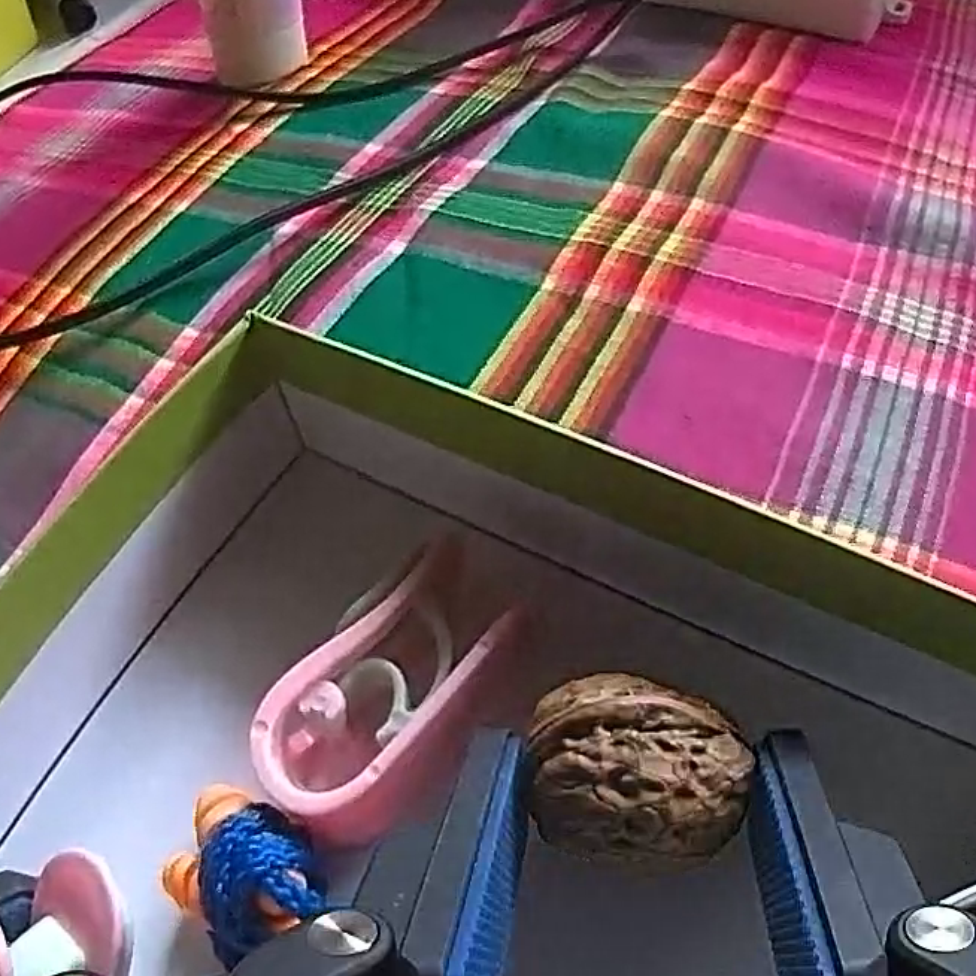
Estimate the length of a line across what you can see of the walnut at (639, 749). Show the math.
Real span ≈ 2.4 cm
Edge pixels: (627, 863), (647, 679)
Span in the image = √((647 − 627)² + (863 − 679)²) = 185 px
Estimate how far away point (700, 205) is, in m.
0.211
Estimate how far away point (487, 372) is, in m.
0.179
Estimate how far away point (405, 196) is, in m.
0.217
